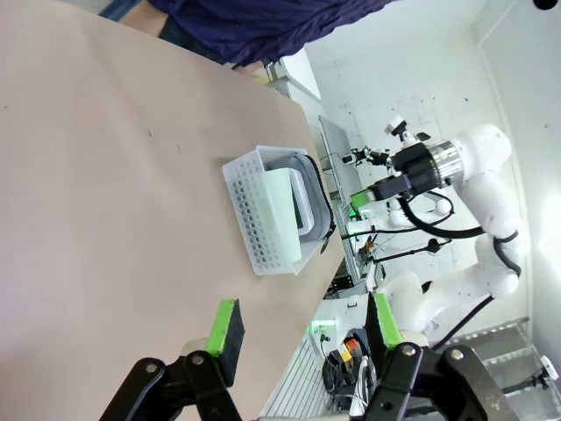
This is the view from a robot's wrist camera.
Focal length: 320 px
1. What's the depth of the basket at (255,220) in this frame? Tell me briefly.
About 0.50 m from the camera.
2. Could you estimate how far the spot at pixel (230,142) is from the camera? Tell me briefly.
Roughly 0.56 m.
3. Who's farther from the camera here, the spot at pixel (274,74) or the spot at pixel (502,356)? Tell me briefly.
The spot at pixel (502,356) lies farther out.
